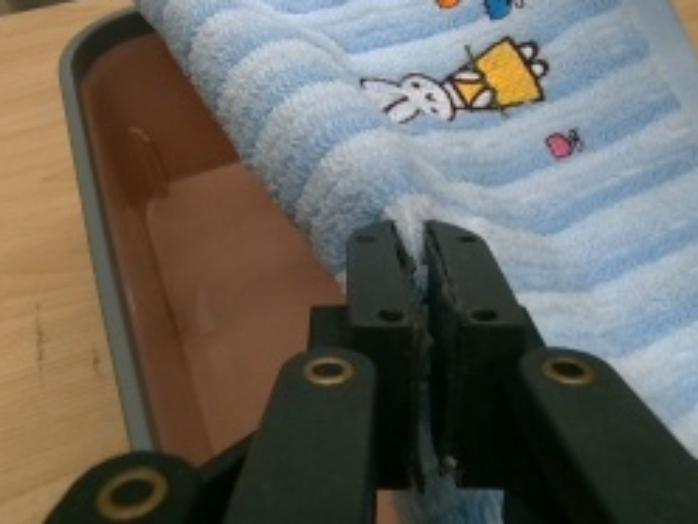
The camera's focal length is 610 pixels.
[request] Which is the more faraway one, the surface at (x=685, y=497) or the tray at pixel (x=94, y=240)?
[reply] tray at pixel (x=94, y=240)
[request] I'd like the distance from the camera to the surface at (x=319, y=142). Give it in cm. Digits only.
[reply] 12.5
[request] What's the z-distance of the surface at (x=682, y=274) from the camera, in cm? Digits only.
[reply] 16.6
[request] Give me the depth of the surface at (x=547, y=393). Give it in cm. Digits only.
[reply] 6.8
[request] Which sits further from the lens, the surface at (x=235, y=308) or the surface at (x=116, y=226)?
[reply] surface at (x=235, y=308)
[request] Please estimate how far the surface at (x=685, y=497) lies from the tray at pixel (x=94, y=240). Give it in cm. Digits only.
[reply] 15.6
